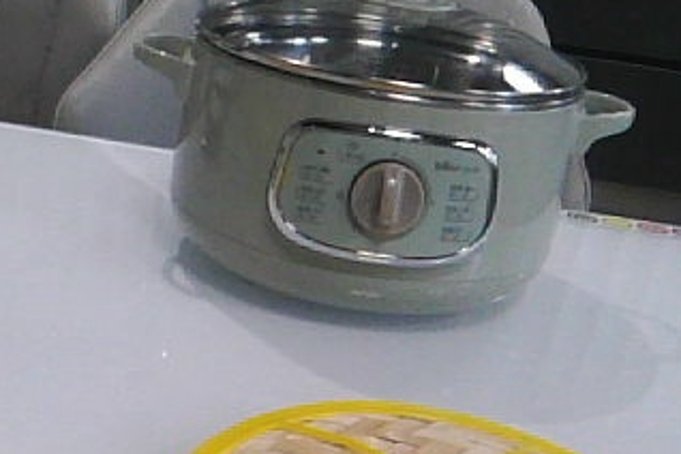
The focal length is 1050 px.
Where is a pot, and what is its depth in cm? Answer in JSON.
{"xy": [375, 148], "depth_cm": 54.9}
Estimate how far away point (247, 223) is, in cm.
59.5
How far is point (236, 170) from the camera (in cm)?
59.1
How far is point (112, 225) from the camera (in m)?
0.712
